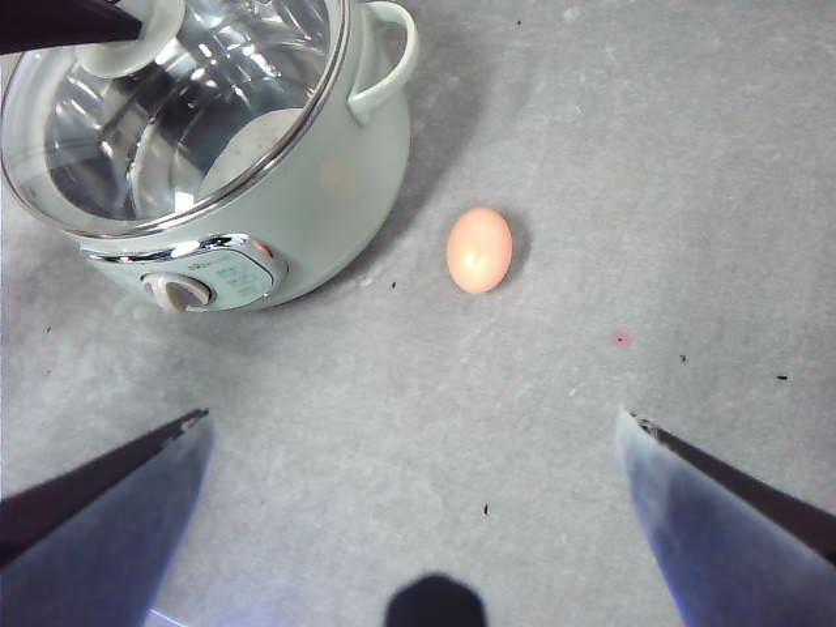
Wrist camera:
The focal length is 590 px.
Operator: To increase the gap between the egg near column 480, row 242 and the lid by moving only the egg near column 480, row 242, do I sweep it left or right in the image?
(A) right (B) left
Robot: A
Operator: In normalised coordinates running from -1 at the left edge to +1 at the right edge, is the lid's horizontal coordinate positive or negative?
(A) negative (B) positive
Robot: A
